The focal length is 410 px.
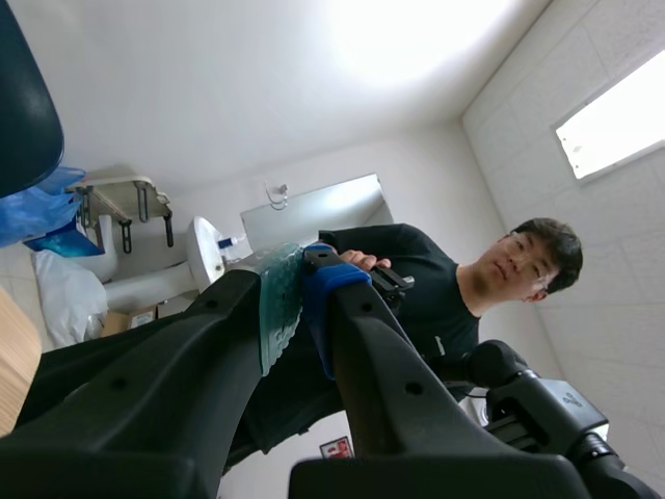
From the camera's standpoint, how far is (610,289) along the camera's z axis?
6.368ft

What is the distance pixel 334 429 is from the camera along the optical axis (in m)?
2.414

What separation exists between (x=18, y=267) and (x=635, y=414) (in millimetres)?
3003

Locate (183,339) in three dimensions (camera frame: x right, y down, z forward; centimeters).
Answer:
(-2.9, 1.7, 7.6)

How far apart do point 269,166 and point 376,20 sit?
1233 mm

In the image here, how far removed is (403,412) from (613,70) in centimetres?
194.7

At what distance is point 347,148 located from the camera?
2676 mm

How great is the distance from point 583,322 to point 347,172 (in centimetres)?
164.0

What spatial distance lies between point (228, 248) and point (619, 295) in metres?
2.134

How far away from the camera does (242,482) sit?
2.310 m

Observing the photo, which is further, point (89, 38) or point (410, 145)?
point (410, 145)

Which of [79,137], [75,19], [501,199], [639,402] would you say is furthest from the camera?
[501,199]

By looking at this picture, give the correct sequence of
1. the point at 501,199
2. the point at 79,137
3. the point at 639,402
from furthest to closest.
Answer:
the point at 501,199 > the point at 639,402 > the point at 79,137

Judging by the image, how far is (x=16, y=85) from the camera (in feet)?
1.820

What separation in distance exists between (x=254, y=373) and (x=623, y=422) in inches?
107.42

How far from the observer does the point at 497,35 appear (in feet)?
6.134

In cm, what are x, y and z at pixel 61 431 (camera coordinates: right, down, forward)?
(-3.8, 2.5, 5.4)

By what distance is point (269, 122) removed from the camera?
202.7cm

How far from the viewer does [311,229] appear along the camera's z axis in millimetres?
2883

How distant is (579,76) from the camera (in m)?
1.698

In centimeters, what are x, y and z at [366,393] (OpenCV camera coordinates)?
(0.5, 2.6, 7.4)

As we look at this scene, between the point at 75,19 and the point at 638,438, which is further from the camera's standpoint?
the point at 638,438

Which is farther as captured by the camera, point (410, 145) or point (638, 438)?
point (410, 145)
